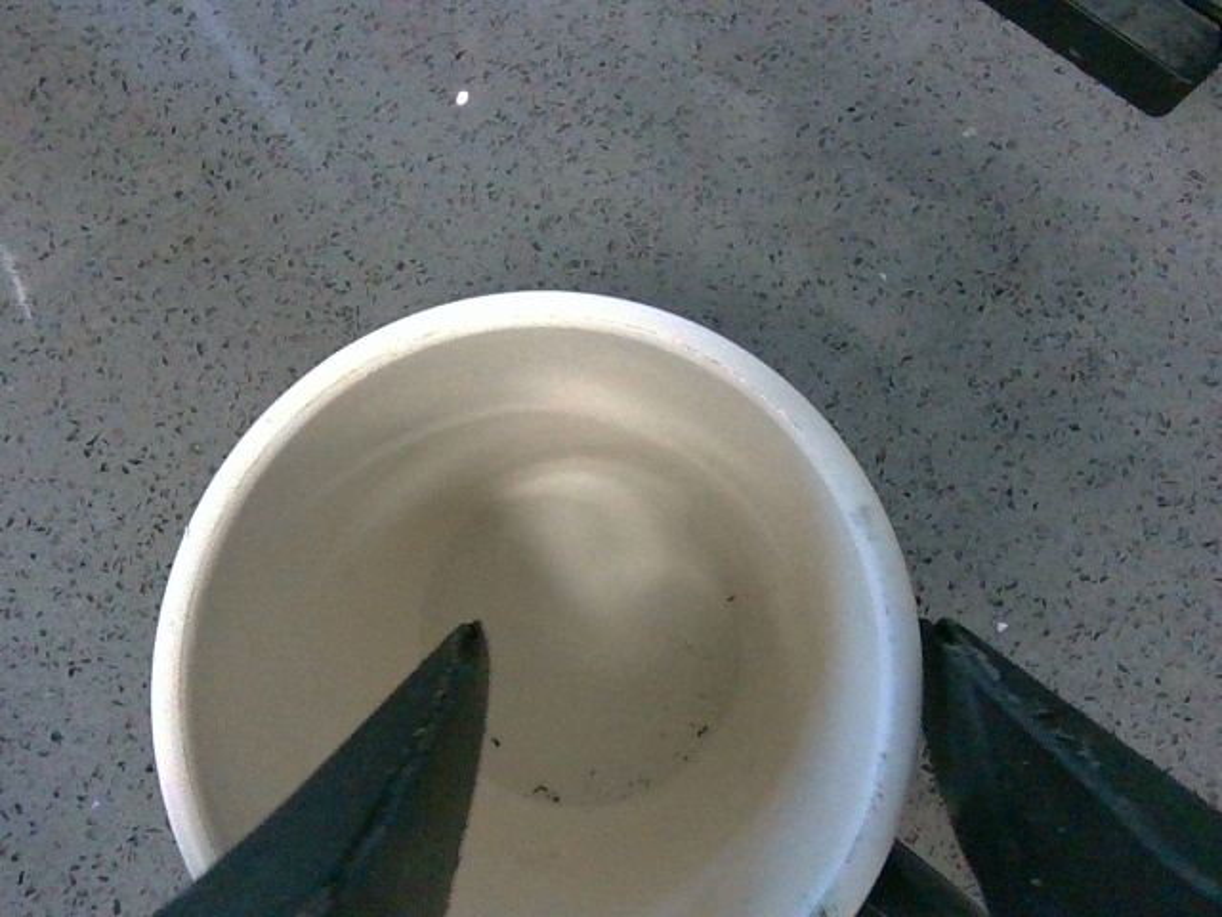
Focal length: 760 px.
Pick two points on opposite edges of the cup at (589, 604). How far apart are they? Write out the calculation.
Physical size: about 9.3 cm
Edge pixels: (163, 604), (913, 604)
Apparent size = 913 - 163 = 750 px
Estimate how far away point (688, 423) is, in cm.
11.7
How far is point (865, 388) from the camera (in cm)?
18.6
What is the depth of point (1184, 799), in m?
0.07
